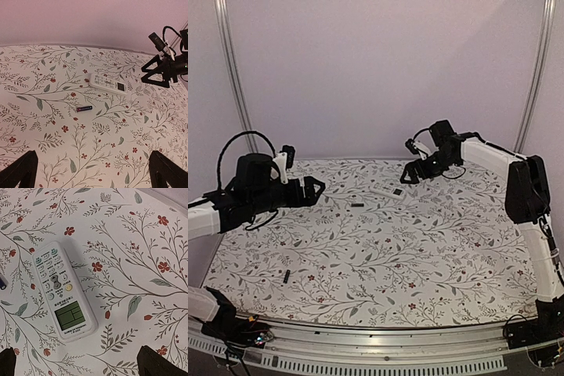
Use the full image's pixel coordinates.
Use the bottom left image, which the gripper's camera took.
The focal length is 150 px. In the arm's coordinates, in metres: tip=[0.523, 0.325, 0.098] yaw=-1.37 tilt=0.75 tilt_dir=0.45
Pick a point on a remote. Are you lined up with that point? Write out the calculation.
Remote: at (62, 291)
Where the gripper would land if it went straight down: (91, 343)
Offset right in the picture ≈ -0.029 m
Offset up in the picture ≈ 0.064 m
Picture right, in the arm's axes = (cos(yaw), sin(yaw)) = (cos(-1.37), sin(-1.37)) = (0.199, -0.980)
Picture up, in the arm's axes = (-sin(yaw), cos(yaw)) = (0.980, 0.199)
Move = offset right × picture right + offset up × picture up = -0.029 × (0.199, -0.980) + 0.064 × (0.980, 0.199) = (0.057, 0.041) m
Goal = tip + move = (0.523, 0.325) + (0.057, 0.041) = (0.580, 0.366) m
Length of the move = √(0.057² + 0.041²) = 0.070 m
Lined up (within 0.02 m)? 0.070 ≥ 0.02, so no
